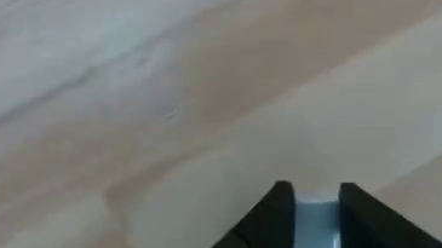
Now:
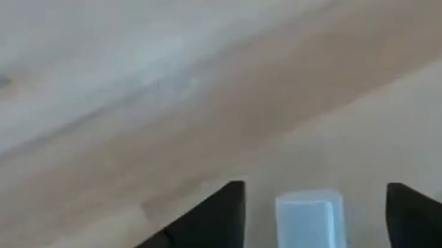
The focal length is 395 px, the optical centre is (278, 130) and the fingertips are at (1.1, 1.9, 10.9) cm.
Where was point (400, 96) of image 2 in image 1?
[378, 65]
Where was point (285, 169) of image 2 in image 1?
[258, 150]
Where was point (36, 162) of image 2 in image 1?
out of view
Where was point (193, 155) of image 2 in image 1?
[158, 138]
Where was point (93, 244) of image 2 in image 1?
[55, 241]
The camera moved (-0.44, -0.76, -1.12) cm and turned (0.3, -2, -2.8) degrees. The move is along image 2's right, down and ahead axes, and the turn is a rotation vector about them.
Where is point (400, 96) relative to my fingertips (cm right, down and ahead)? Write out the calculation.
Same point in image 1: (378, 65)
Lens distortion: small
Without the rotation = (378, 65) rotated by (-0.3, 2, 2.8) degrees = (396, 72)
Disparity in y = 72 - 96 = -24 px
Pixels from centre = 72 - 130 = -58 px
Depth = (focal length * move down - pixels from centre * move ahead) / disparity = (395 * (-0.76) - (-58) * (-1.12)) / (-24) = (-300.2 - 64.96) / (-24) = -365.16 / (-24) = 15.2 cm
Right of the camera = (x - centre x) * depth / focal length = (400 - 278) * 15.2 / 395 = 4.7 cm
Down from the camera = (y - centre y) * depth / focal length = (96 - 130) * 15.2 / 395 = -1.3 cm
From the fingertips = (right, down, depth) - fingertips = (4.7, -1.3, 15.2) - (1.1, 1.9, 10.9) = (3.6, -3.2, 4.3) cm
Is that point where the fingertips would close? no
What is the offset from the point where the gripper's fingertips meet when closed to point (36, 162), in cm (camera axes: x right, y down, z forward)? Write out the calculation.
Same point in image 1: out of view, so can't triangulate
Estimated depth ~ 13.7 cm
Right of the camera = (x - centre x) * depth / focal length = (36 - 278) * 13.7 / 395 = -8.4 cm
Down from the camera = (y - centre y) * depth / focal length = (162 - 130) * 13.7 / 395 = 1.1 cm
From the fingertips = (right, down, depth) - fingertips = (-8.4, 1.1, 13.7) - (1.1, 1.9, 10.9) = (-9.5, -0.8, 2.8) cm
Is that point where the fingertips would close? no
